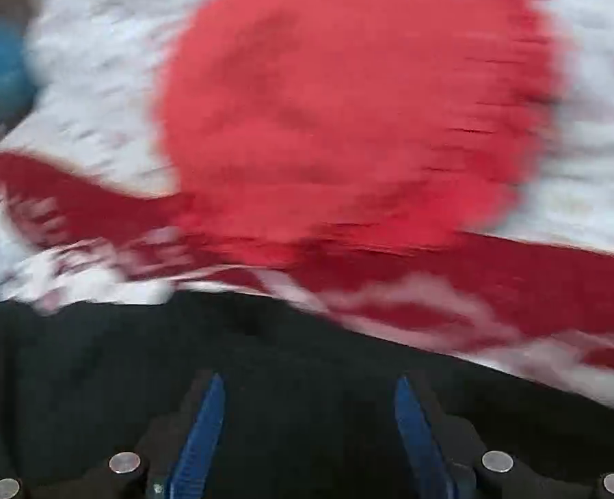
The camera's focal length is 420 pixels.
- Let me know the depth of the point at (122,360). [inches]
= 10.4
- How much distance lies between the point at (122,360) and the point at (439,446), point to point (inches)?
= 9.6
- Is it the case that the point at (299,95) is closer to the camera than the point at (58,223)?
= Yes.
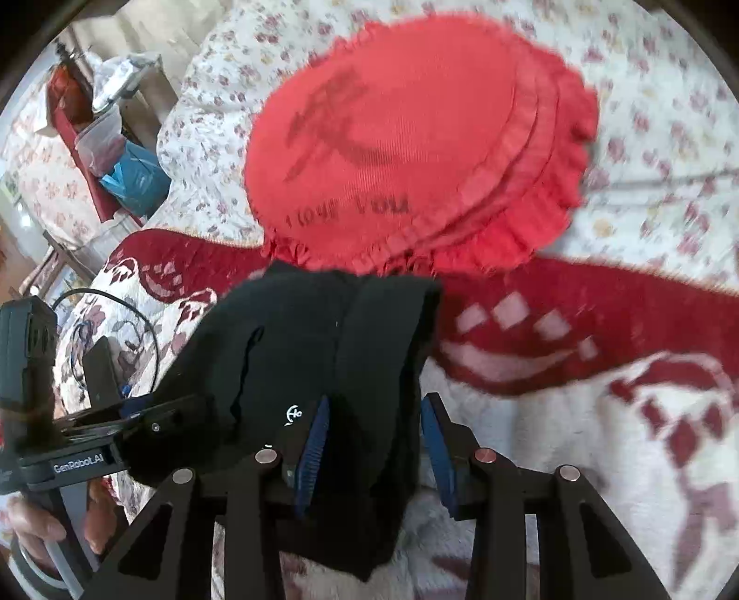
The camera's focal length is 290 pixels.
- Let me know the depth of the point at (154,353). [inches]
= 12.8
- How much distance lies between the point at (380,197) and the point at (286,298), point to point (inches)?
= 4.5
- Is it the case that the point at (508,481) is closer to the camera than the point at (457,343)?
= Yes.
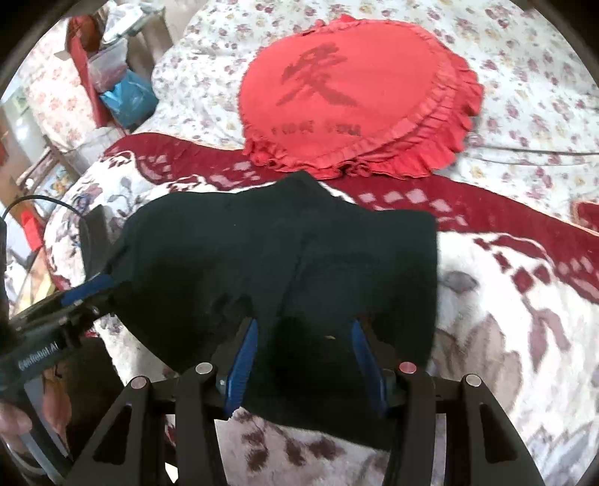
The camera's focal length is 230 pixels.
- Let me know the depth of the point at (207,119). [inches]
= 19.1
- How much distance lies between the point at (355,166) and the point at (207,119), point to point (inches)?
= 18.0
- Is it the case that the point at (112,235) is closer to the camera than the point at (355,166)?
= No.
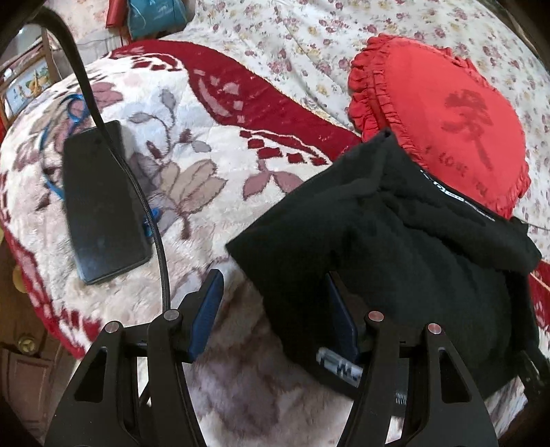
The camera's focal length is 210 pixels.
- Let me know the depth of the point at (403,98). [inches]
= 8.8
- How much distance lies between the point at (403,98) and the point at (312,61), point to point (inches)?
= 8.3
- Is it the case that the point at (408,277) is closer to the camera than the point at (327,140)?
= Yes.
